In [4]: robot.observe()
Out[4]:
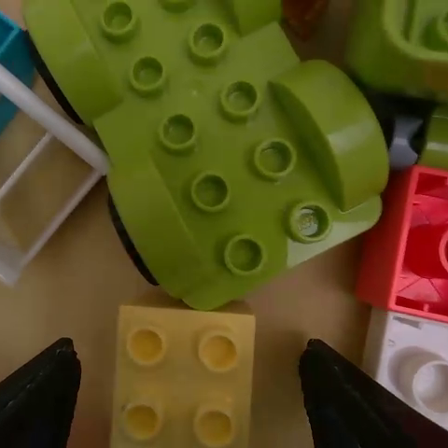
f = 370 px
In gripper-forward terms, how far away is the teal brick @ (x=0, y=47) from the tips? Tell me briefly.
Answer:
3.9cm from the fingertips.
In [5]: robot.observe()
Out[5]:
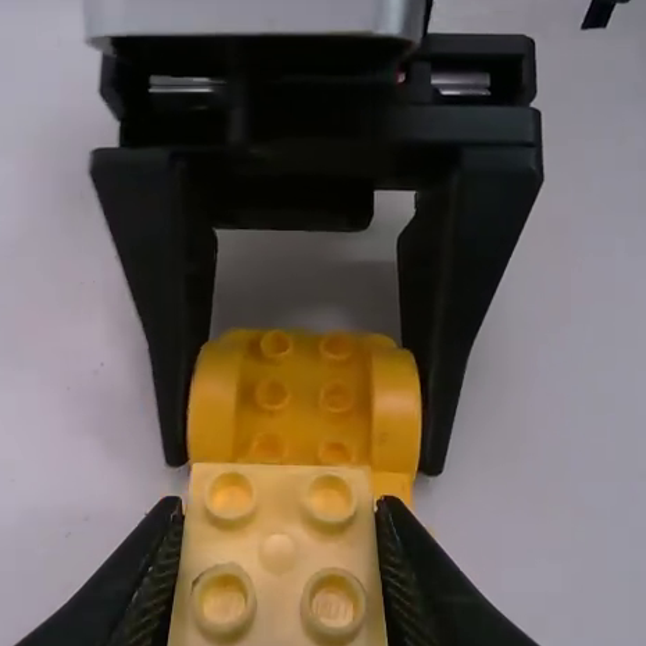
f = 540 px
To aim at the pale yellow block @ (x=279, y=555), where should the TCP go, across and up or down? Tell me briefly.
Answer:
0.1cm right and 0.0cm down, roughly.
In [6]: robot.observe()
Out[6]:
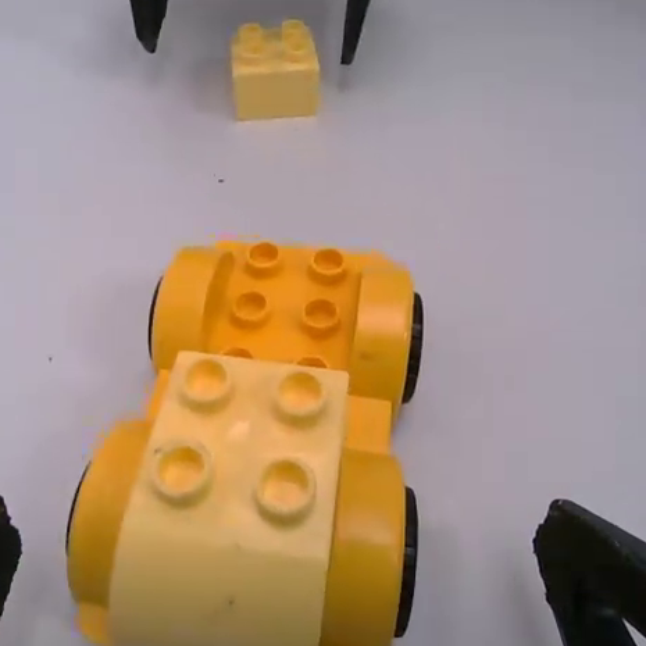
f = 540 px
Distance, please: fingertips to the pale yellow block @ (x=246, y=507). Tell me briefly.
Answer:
Close to 1.6cm.
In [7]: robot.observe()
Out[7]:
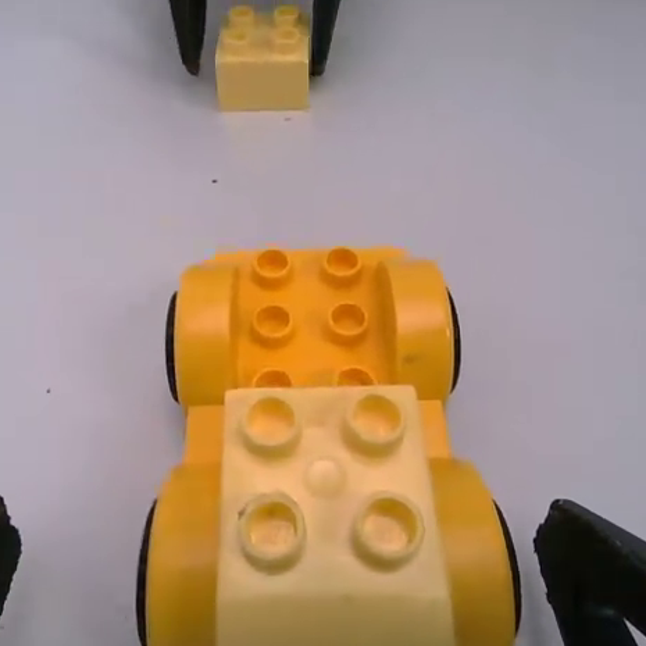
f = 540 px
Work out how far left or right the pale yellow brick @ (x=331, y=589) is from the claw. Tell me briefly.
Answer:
That's 0.8cm right.
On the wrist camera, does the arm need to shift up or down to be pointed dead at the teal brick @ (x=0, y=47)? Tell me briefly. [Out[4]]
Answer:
Shift up.
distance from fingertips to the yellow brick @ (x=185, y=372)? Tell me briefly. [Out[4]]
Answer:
Something like 0.8cm.
